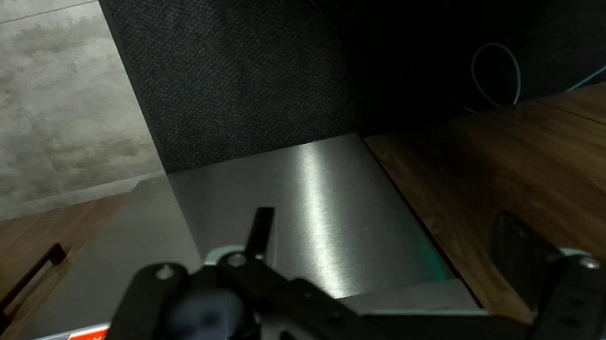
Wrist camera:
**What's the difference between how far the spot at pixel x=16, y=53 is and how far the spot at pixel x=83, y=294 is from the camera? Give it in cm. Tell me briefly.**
by 40.8 cm

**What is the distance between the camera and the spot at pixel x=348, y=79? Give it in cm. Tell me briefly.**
The depth is 105.7 cm.

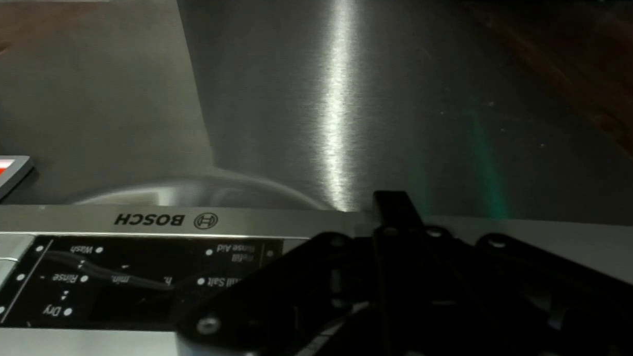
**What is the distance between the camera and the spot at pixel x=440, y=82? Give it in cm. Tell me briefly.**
The depth is 36.9 cm.

